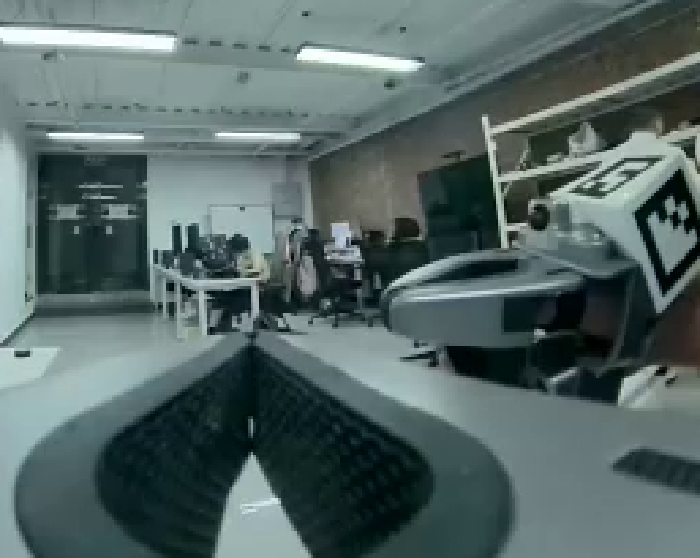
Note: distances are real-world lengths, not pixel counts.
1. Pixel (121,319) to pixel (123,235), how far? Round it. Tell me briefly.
Straight-line distance, pixel (121,319) to pixel (123,235): 4 ft.
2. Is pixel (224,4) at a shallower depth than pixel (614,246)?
no
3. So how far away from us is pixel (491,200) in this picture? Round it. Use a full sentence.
Pixel (491,200) has a depth from the camera of 13 ft.
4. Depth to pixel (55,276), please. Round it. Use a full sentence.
In camera coordinates, pixel (55,276) has a depth of 15 ft.
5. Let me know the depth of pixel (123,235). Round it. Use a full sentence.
The distance from the camera to pixel (123,235) is 16 ft.
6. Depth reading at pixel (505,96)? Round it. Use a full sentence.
The range from the camera to pixel (505,96) is 14 ft.
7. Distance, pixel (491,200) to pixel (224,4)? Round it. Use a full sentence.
The distance separating pixel (491,200) and pixel (224,4) is roughly 10 ft.
